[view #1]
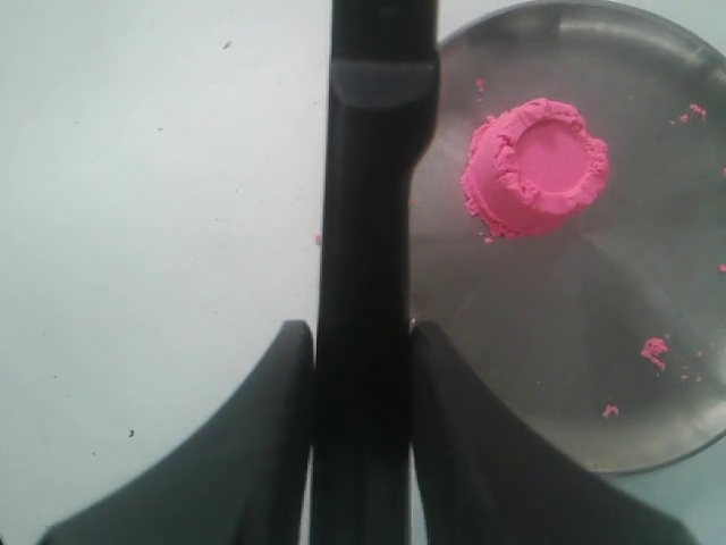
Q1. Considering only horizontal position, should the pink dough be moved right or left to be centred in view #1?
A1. Left.

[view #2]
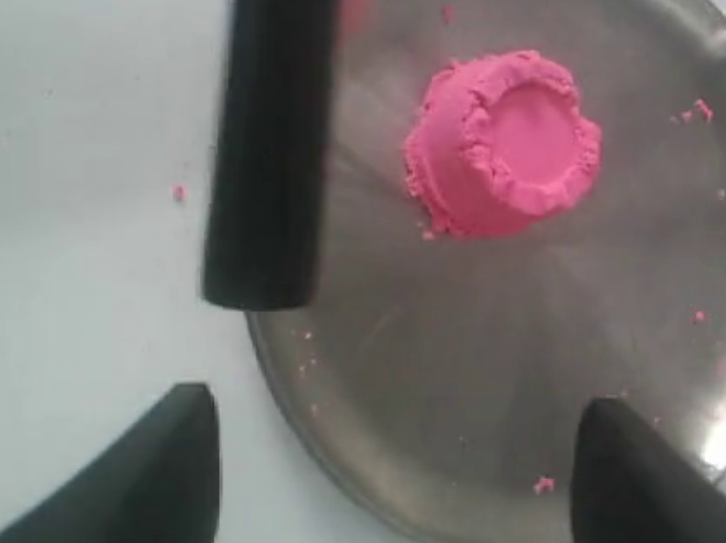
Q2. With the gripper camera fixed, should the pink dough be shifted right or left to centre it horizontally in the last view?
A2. Left.

